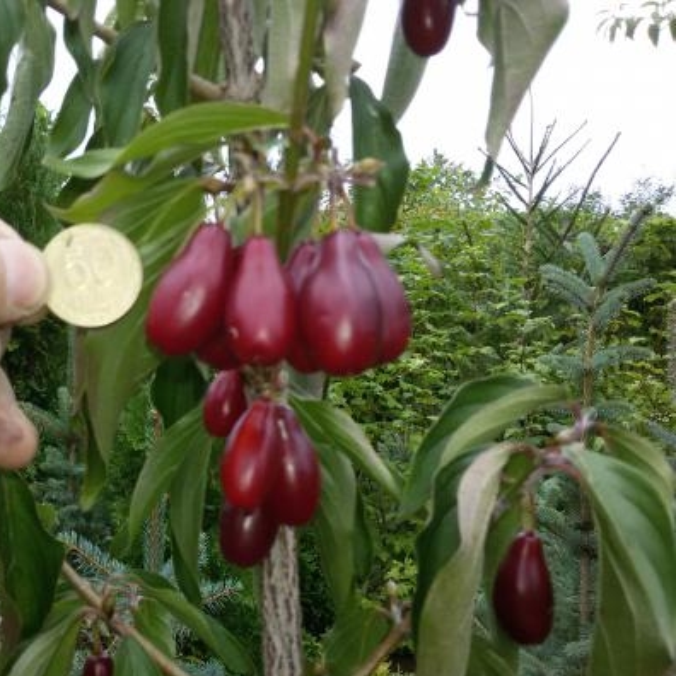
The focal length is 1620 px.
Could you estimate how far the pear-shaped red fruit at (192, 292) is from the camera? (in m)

The pear-shaped red fruit at (192, 292) sits about 0.348m away.

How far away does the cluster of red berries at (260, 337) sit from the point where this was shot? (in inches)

Estimated at 13.3in.

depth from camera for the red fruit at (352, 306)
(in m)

0.338m.

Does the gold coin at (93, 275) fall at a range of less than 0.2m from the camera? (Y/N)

N

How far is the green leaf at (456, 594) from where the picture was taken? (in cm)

The green leaf at (456, 594) sits about 34.8cm away.

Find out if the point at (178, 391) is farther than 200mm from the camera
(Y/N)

Y

